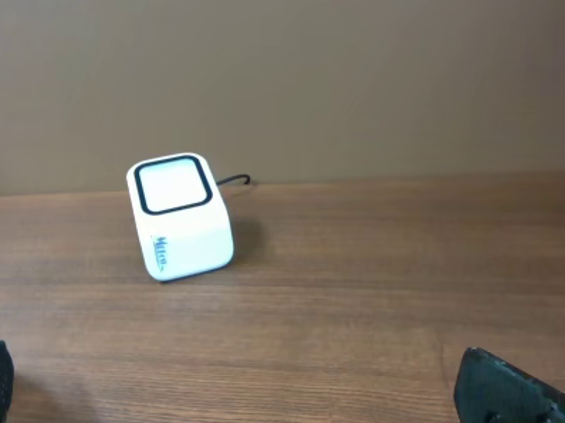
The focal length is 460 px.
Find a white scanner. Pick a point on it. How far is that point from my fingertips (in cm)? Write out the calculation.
Where the fingertips would meet: pixel (233, 369), depth ≈ 9.5 cm
White scanner: pixel (176, 200), depth ≈ 46.0 cm
Ahead = object depth - fingertip depth = 46.0 - 9.5 = 36.5 cm
Right of the fingertips ≈ -5.7 cm
Down from the fingertips ≈ -3.4 cm
Total distance = sqrt(ahead^2 + right^2 + down^2) = sqrt(36.5^2 + (-5.7)^2 + (-3.4)^2) = 37.1 cm
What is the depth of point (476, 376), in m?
0.09
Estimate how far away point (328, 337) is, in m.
0.36
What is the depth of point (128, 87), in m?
0.61
